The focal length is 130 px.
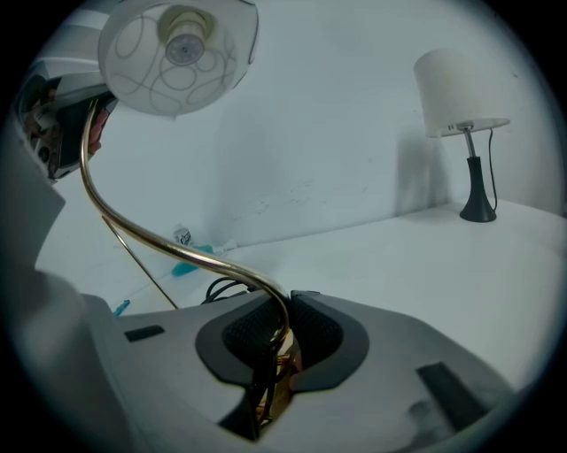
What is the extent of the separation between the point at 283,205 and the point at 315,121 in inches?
11.63

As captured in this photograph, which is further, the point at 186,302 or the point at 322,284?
the point at 186,302

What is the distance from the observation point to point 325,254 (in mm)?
300

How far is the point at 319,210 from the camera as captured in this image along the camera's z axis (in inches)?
16.70

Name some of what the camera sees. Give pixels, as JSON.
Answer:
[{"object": "black cord", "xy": [209, 288]}]

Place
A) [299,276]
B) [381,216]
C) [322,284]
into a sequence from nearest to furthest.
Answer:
[322,284]
[299,276]
[381,216]

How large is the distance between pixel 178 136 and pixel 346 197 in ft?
2.884

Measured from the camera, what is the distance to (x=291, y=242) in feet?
1.444

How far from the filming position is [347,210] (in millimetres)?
395

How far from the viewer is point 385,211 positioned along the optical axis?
357mm

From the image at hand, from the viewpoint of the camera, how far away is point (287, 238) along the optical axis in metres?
0.488

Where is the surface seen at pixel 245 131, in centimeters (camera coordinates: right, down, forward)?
(-14.4, -34.8, 42.2)

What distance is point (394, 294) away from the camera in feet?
0.459

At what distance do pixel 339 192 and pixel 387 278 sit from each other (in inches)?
11.26

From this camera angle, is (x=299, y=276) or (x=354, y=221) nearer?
(x=299, y=276)

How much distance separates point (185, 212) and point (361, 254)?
0.762m

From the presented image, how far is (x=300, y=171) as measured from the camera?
407 millimetres

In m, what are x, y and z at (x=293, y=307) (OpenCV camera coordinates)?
(0.007, 0.065, 0.095)
